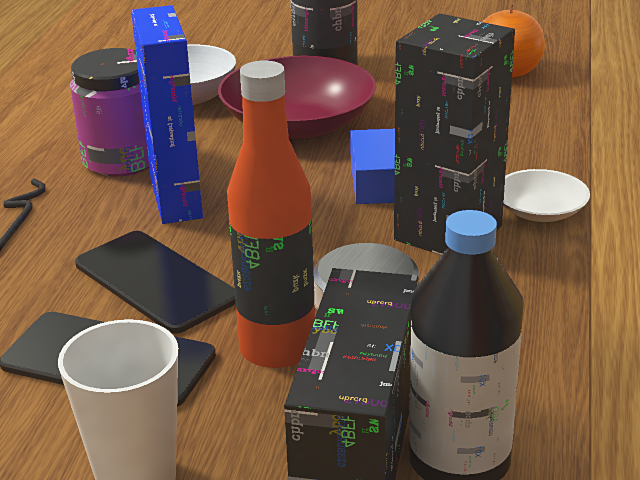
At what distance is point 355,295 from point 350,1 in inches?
23.10

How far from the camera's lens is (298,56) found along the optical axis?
50.40 inches

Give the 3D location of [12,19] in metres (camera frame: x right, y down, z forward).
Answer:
(-0.993, -0.712, 3.714)

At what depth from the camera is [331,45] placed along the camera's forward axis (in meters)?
1.301

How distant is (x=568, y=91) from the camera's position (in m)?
1.283

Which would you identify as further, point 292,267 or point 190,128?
point 190,128

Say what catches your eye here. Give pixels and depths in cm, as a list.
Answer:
- bowl [311, 94]: 127.2 cm

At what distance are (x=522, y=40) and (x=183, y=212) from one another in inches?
17.86

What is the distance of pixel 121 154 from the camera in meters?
1.121

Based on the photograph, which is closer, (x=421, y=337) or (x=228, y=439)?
(x=421, y=337)

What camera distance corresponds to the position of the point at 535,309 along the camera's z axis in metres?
0.928

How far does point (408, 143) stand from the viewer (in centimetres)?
96.5

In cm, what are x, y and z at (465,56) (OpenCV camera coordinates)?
(11.3, -14.3, 89.4)

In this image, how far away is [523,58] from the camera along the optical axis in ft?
4.191

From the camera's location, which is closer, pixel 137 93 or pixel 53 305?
pixel 53 305

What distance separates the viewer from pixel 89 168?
114.1 centimetres

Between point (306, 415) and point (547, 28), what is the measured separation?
889mm

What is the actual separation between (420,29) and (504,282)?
12.48 inches
